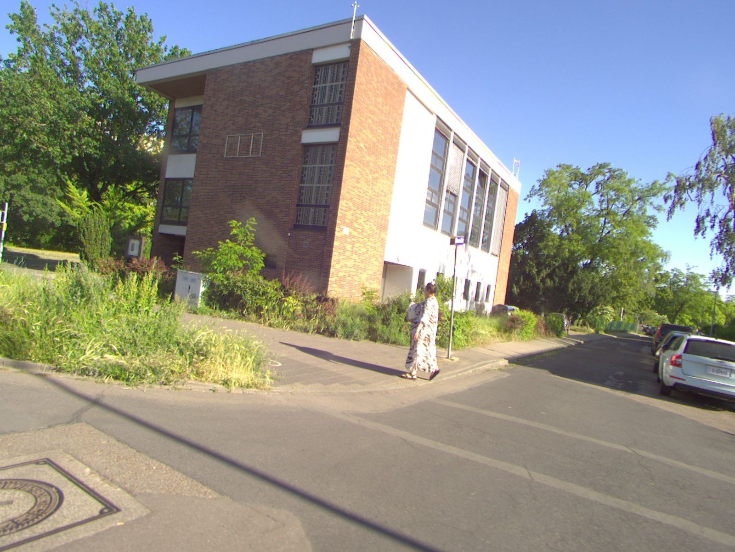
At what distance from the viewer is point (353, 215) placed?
650 inches

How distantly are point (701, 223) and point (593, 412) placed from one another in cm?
2233

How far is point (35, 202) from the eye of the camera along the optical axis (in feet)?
150

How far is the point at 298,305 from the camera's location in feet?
39.6

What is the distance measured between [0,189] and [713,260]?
58.7 m

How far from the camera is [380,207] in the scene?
18016 mm

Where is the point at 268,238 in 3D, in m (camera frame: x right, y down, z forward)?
(-3.84, -1.39, 17.44)

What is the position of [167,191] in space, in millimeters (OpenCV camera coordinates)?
(-10682, -4361, 24267)

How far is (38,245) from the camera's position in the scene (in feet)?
177

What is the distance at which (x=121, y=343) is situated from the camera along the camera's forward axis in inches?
228

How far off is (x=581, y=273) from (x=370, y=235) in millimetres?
32456

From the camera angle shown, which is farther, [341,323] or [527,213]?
[527,213]

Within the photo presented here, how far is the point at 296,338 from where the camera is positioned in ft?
34.3

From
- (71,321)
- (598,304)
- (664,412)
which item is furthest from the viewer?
(598,304)

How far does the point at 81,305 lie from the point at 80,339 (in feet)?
2.13

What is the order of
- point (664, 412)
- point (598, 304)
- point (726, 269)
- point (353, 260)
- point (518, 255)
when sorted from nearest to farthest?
point (664, 412)
point (353, 260)
point (726, 269)
point (598, 304)
point (518, 255)

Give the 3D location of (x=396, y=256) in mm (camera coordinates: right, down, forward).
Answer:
(1266, -798, 19863)

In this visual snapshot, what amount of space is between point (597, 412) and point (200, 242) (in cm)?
1665

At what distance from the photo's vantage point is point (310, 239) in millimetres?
16379

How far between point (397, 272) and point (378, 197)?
4992 mm

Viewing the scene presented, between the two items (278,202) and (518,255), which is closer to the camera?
(278,202)

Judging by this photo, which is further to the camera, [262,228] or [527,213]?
[527,213]

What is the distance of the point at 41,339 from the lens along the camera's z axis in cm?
564
